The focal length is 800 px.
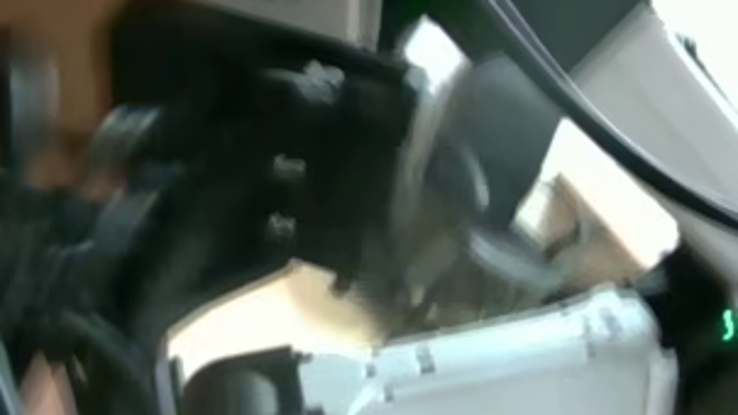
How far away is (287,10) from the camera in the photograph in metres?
0.22

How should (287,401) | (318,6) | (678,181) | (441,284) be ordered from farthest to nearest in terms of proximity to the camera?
(441,284) → (287,401) → (678,181) → (318,6)

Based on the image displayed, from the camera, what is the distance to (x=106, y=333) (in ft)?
0.58

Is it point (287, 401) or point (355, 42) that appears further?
point (287, 401)

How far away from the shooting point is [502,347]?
42.5cm

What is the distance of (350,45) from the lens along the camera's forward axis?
22.4 centimetres

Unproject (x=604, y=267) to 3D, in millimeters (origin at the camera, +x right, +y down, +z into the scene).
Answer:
(942, 236, 3202)

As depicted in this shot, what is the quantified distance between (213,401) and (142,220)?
241 millimetres

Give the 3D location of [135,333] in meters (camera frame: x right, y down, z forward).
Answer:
(-0.053, 0.029, 0.183)

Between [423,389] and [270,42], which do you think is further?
[423,389]

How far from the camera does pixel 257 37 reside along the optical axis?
0.22 metres

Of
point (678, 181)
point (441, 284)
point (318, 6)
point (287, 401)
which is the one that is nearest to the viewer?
point (318, 6)

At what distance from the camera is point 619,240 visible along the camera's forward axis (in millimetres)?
3175

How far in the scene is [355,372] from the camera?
0.42m

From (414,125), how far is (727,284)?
257 mm

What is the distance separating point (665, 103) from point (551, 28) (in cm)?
7.5

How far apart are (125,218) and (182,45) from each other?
5.7 centimetres

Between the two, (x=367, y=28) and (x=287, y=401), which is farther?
(x=287, y=401)

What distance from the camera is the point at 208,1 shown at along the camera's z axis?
22.1 cm

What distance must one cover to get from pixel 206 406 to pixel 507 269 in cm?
254.1

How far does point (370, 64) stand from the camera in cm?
22.2

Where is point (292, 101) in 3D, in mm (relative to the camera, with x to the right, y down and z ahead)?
(-20, -28, 207)

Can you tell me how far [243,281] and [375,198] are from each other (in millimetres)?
47
